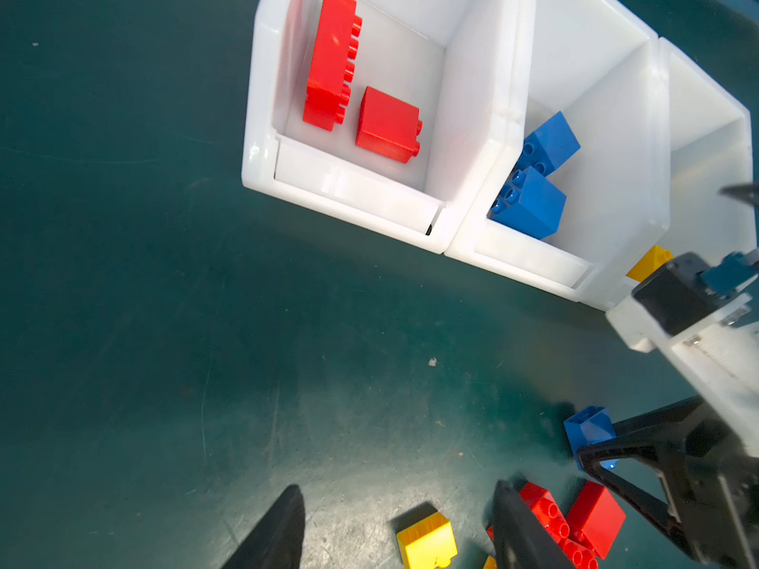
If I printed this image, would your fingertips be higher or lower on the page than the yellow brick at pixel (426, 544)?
Higher
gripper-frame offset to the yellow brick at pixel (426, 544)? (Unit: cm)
right by 1.6, down by 11.8, forward by 4.3
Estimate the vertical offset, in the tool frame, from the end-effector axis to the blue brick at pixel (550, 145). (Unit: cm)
up by 7.4
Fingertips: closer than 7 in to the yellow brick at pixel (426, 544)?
Yes
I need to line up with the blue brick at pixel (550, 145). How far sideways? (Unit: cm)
right by 11.5
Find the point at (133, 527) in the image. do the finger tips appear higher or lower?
Higher
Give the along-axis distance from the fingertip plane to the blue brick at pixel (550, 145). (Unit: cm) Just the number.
20.1
